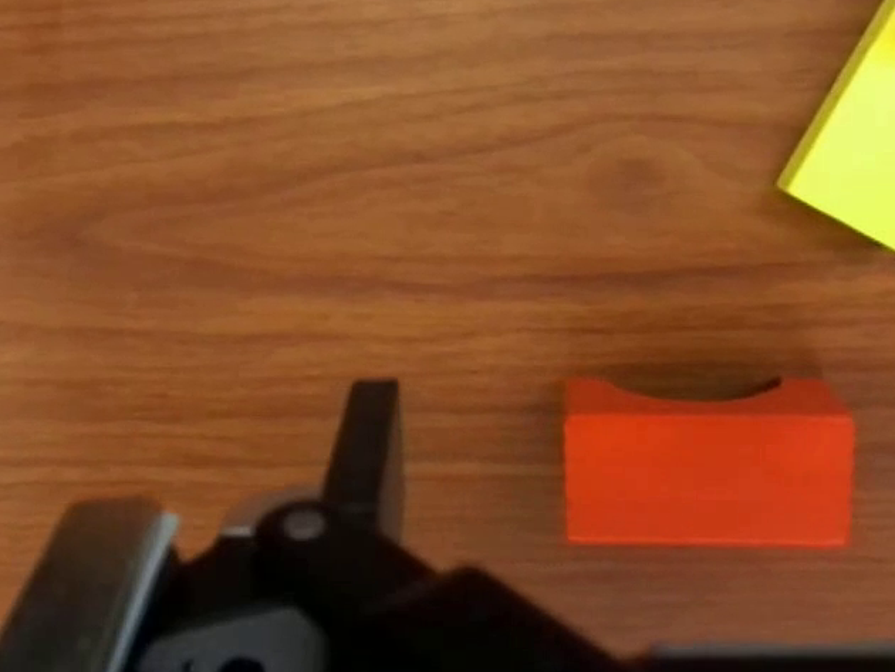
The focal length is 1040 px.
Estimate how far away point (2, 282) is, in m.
0.27
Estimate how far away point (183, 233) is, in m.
0.26
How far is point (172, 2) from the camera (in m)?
0.25
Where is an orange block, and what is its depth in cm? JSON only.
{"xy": [706, 475], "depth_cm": 22.0}
